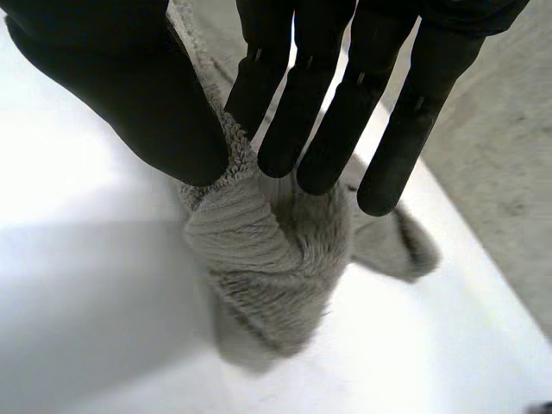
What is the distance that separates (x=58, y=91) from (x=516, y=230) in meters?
0.607

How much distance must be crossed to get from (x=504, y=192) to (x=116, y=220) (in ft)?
1.840

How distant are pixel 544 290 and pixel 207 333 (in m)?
0.535

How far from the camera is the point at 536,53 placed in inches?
18.75

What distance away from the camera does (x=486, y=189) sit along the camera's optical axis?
54.6cm

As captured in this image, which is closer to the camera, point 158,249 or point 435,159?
point 158,249

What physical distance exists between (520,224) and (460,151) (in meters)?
0.147

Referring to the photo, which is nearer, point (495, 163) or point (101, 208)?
point (101, 208)

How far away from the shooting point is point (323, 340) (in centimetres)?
23.8

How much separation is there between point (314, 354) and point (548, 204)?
1.535ft

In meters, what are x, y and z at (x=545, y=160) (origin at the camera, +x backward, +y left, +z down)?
(-0.490, -0.397, -0.063)

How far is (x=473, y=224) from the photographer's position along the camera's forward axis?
56.3cm

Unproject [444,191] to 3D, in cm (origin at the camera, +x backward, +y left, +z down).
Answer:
(-59.2, -30.1, -2.3)

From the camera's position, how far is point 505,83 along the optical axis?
0.510 meters

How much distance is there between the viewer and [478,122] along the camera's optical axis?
1.795 ft

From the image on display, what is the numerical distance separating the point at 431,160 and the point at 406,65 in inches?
6.75

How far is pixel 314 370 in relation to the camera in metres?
0.223

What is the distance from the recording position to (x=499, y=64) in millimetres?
512

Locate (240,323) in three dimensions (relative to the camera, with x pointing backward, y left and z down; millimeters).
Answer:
(-213, 20, 74)

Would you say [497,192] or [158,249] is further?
[497,192]

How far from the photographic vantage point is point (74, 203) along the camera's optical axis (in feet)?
0.642
